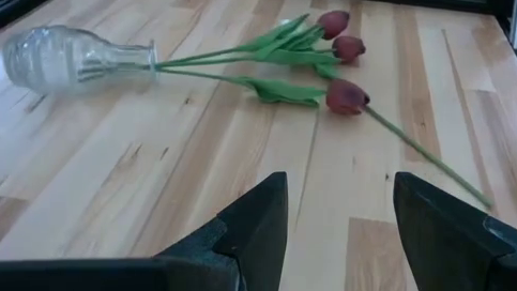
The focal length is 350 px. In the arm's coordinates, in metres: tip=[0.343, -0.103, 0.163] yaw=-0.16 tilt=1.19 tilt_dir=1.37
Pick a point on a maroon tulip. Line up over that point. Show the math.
Maroon tulip: at (347, 98)
Going straight down, the gripper lands: below the image
Gap right in the image ~ 0.042 m
Gap up in the image ~ 0.235 m
Image right, in the arm's axes = (cos(yaw), sin(yaw)) = (cos(-0.16), sin(-0.16)) = (0.987, -0.159)
Image up, in the arm's axes = (-sin(yaw), cos(yaw)) = (0.159, 0.987)
Move = gap right * image right + gap up * image up = 0.042 * (0.987, -0.159) + 0.235 * (0.159, 0.987) = (0.079, 0.225) m
New position = tip + move = (0.343, -0.103) + (0.079, 0.225) = (0.422, 0.122) m
Length of the move = sqrt(0.079**2 + 0.225**2) = 0.238 m
Already lined up (within 0.02 m)? 0.238 >= 0.02, so no
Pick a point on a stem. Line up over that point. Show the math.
Stem: at (371, 111)
Going straight down, the gripper lands: below the image
Gap right in the image ~ 0.074 m
Gap up in the image ~ 0.242 m
Image right, in the arm's axes = (cos(yaw), sin(yaw)) = (cos(-0.16), sin(-0.16)) = (0.987, -0.159)
Image up, in the arm's axes = (-sin(yaw), cos(yaw)) = (0.159, 0.987)
Move = gap right * image right + gap up * image up = 0.074 * (0.987, -0.159) + 0.242 * (0.159, 0.987) = (0.112, 0.227) m
New position = tip + move = (0.343, -0.103) + (0.112, 0.227) = (0.455, 0.124) m
Length of the move = sqrt(0.112**2 + 0.227**2) = 0.253 m
Already lined up (within 0.02 m)? 0.253 >= 0.02, so no
